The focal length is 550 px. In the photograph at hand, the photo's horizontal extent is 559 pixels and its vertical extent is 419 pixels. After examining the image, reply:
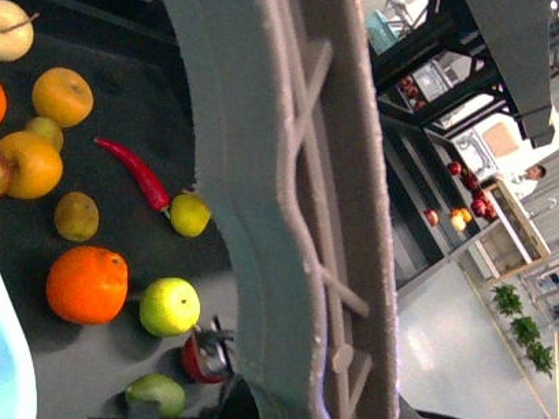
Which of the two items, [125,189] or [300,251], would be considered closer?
[300,251]

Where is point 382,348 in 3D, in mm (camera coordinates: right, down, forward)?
(12, 17, 66)

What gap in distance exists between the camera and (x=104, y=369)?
632mm

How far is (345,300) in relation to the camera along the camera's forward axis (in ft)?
0.21

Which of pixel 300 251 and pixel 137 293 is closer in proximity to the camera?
pixel 300 251

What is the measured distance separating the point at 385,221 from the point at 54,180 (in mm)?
651

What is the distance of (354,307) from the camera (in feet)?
0.21

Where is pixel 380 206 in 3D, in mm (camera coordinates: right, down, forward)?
(12, 0, 65)

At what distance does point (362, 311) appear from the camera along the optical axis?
66 mm

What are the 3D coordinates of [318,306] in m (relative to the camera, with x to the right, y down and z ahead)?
(0.004, 0.011, 0.061)

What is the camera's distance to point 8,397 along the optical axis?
0.740 ft

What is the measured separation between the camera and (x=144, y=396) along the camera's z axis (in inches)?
24.37

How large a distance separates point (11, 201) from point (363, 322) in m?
0.68

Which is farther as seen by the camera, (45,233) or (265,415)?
(45,233)

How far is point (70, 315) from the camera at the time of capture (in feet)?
1.98

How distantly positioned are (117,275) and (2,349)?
0.39 meters

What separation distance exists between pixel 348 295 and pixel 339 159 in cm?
1.6

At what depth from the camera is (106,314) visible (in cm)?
61.2

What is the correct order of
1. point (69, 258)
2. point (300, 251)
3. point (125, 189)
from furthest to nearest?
1. point (125, 189)
2. point (69, 258)
3. point (300, 251)

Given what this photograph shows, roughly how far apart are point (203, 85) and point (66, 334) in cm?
62.2

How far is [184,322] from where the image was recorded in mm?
715

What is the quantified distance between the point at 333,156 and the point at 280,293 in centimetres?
1.7

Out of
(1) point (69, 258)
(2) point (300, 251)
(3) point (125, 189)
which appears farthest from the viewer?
(3) point (125, 189)
